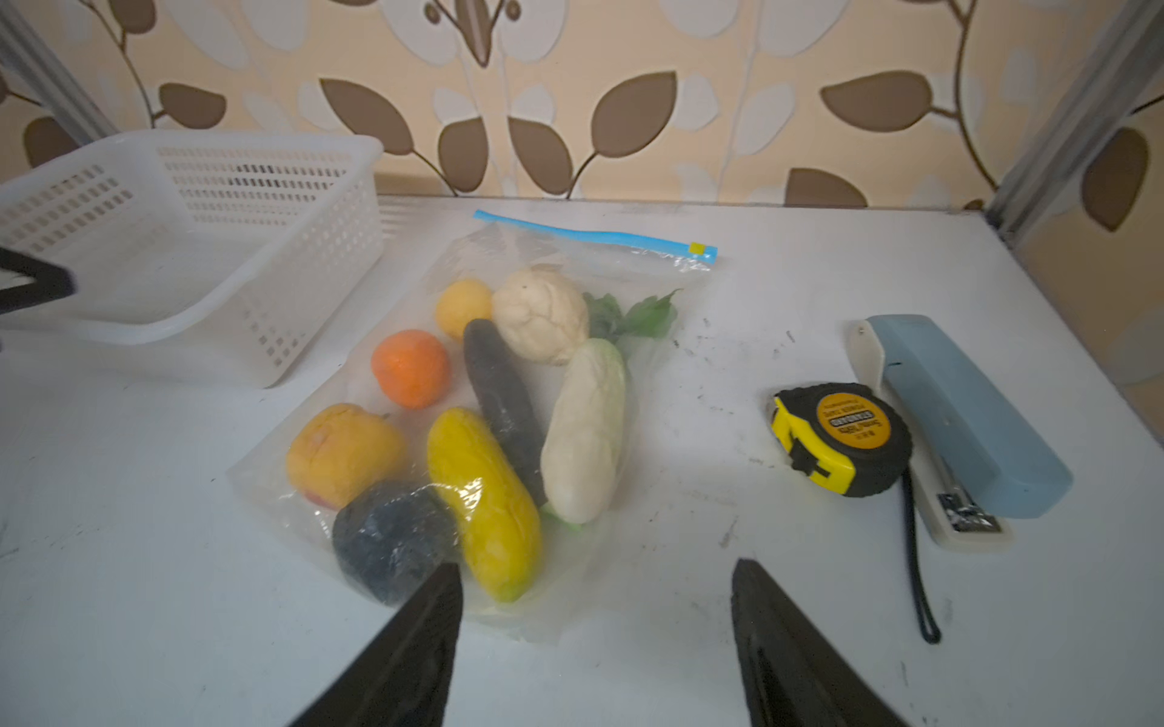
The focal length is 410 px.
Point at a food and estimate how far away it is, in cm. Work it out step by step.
Location: (474, 480)
Opposite edges: (447, 410), (525, 591)
Size in pixels = sqrt((525 - 447)^2 + (591 - 410)^2) = 197 px
Real size ≈ 11.6 cm
Depth = focal length * real size / size in pixels = 410 * 11.6 / 197 = 24.1 cm
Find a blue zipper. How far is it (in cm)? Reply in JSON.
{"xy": [705, 253], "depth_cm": 37.4}
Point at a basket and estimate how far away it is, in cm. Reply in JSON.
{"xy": [216, 238], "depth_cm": 49.4}
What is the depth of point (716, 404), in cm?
31.3
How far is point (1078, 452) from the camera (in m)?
0.27
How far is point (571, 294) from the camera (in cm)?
32.4
